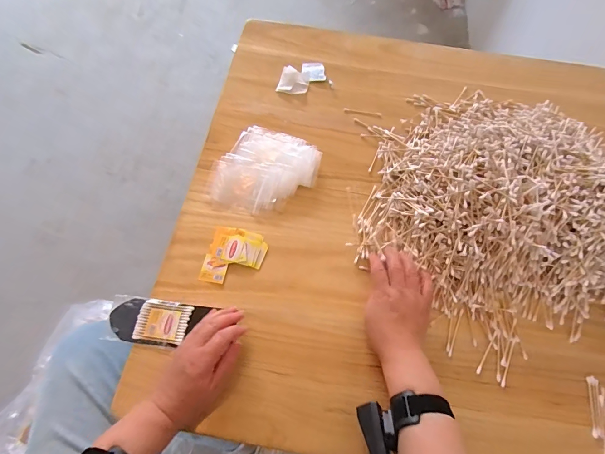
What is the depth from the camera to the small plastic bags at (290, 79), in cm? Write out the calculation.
Edges: (277, 83), (309, 82)
Physical size parallel to the image plane: about 6.2 cm
Apparent size = sqrt((309 - 277)^2 + (83 - 82)^2) = 32 px
Focal length: about 340 px
Depth = focal length * physical size / apparent size = 340 * 6.2 / 32 = 65.9 cm
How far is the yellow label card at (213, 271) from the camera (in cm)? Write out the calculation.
Edges: (210, 254), (202, 281)
Physical size parallel to the image plane: about 4.4 cm
Apparent size = sqrt((210 - 202)^2 + (281 - 254)^2) = 28 px
Depth = focal length * physical size / apparent size = 340 * 4.4 / 28 = 53.4 cm
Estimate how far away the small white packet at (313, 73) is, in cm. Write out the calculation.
Edges: (301, 72), (325, 72)
Physical size parallel to the image plane: about 4.9 cm
Apparent size = 325 - 301 = 24 px
Depth = focal length * physical size / apparent size = 340 * 4.9 / 24 = 69.4 cm
